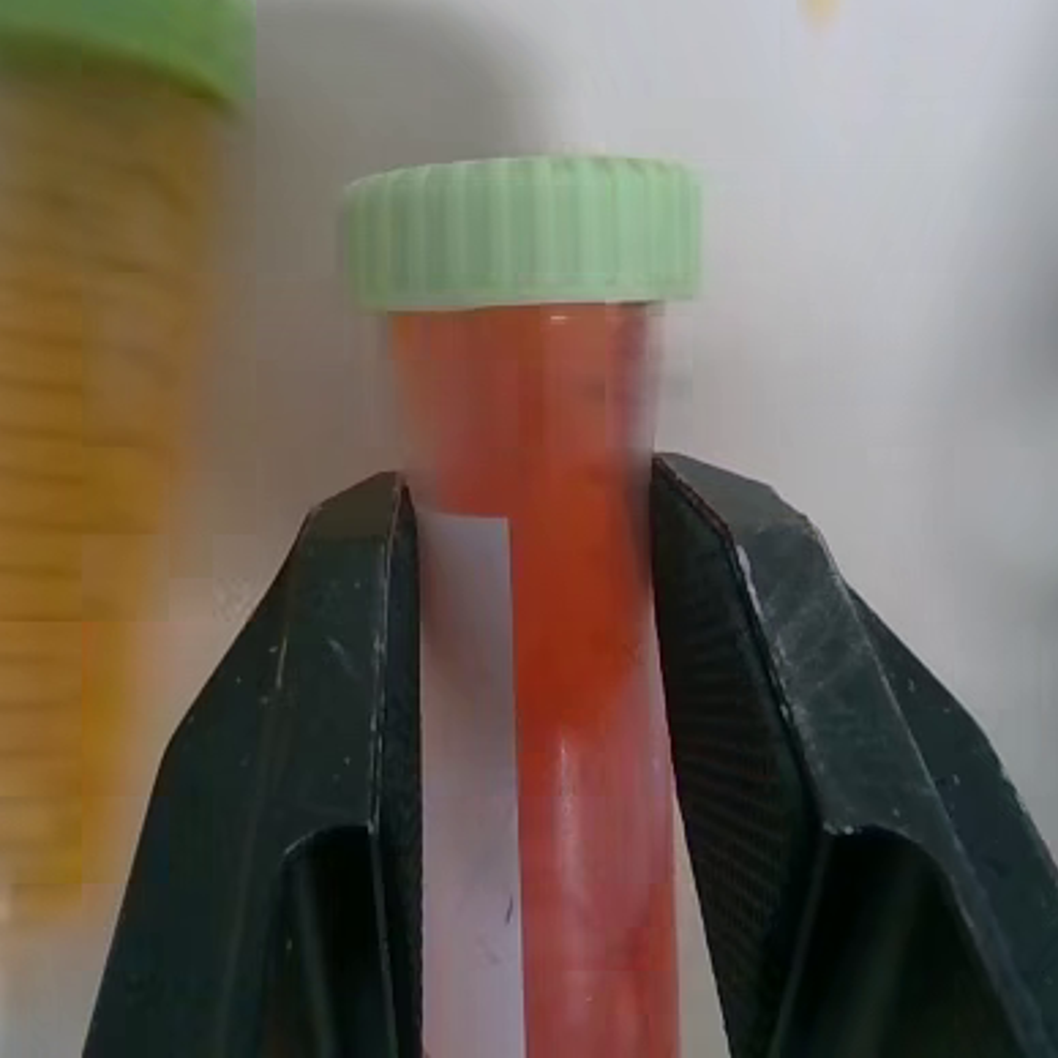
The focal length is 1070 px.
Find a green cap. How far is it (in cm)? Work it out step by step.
Pixel: (489, 233)
Endpoints: (345, 239), (699, 225)
Apparent size = sqrt((699 - 345)^2 + (239 - 225)^2) = 354 px
Physical size: about 3.1 cm
Depth = focal length * physical size / apparent size = 1070 * 3.1 / 354 = 9.4 cm
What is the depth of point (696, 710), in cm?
8.1
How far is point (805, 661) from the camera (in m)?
0.067
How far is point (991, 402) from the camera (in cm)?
13.5
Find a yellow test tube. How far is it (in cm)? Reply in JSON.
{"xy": [94, 50], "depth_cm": 11.0}
